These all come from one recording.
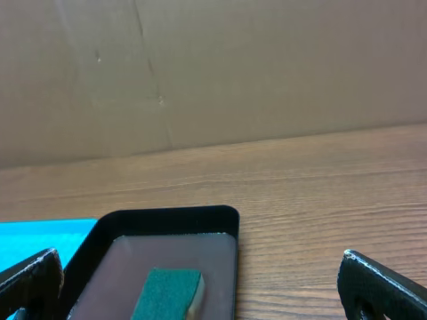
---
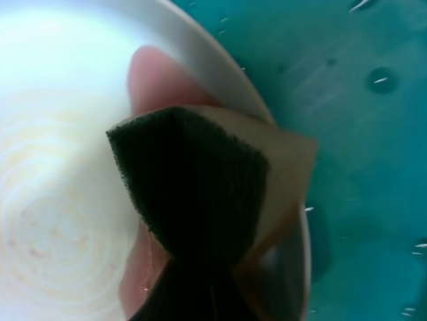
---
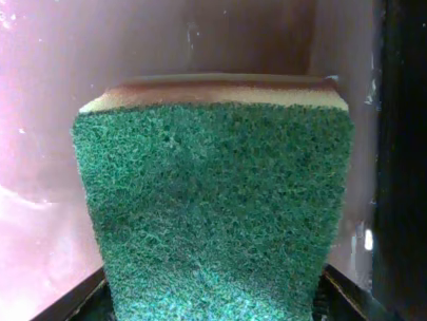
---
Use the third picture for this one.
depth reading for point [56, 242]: 4.6 inches
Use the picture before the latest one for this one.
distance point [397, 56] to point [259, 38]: 1.7 inches
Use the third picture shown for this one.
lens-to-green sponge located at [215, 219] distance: 2.9 inches
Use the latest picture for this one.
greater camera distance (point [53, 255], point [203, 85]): point [53, 255]
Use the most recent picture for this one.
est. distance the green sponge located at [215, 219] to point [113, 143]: 1.0 inches
